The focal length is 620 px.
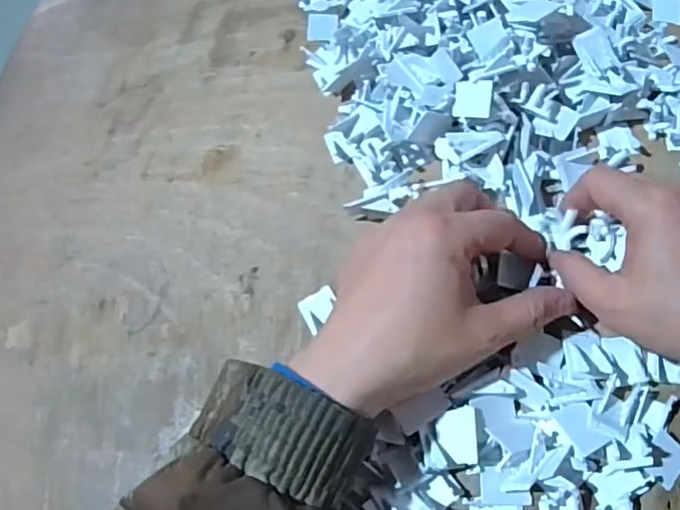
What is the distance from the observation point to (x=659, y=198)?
0.875ft

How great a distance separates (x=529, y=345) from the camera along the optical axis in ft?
1.059

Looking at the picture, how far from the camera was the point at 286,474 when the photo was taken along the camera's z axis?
0.884 feet

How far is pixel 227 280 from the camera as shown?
41.7 cm

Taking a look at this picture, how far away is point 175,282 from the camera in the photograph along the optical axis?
43.0 cm

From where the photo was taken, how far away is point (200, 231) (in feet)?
1.449

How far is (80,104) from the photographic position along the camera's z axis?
1.833 feet

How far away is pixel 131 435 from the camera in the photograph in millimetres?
394

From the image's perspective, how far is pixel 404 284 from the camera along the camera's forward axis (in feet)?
0.959

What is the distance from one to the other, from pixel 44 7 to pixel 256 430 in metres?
0.673

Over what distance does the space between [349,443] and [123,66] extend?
45.7 cm

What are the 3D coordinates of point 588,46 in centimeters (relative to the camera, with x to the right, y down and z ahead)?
(15.4, -14.3, 36.6)

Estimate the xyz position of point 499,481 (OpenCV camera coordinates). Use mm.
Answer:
(82, 118, 299)

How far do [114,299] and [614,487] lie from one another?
0.364m

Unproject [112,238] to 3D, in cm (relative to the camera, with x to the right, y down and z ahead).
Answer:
(-18.1, -1.9, 46.7)
